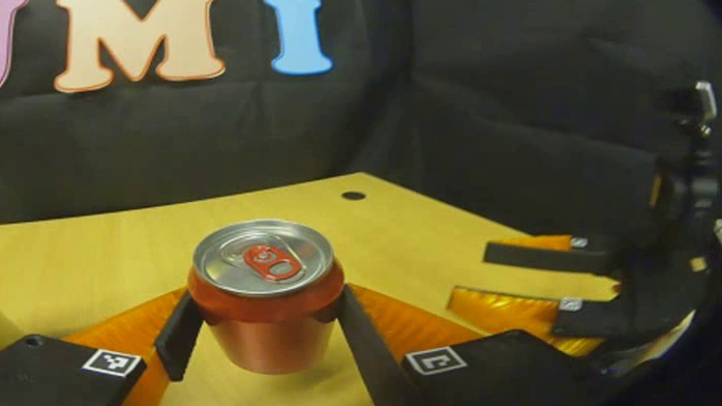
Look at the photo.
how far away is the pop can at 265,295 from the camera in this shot The camera is 114 mm from the pop can at 265,295.
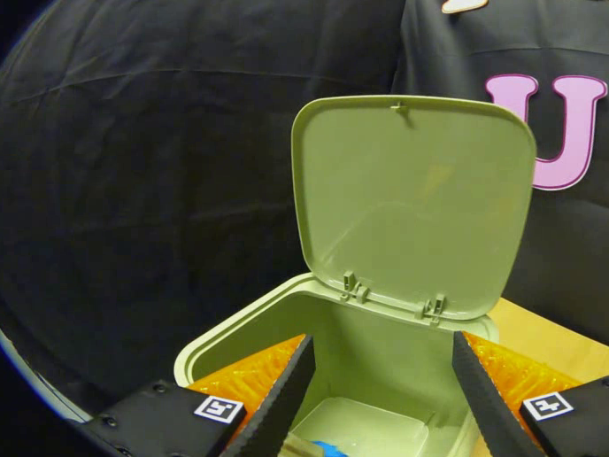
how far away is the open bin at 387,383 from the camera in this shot The camera is 283 mm from the open bin at 387,383.
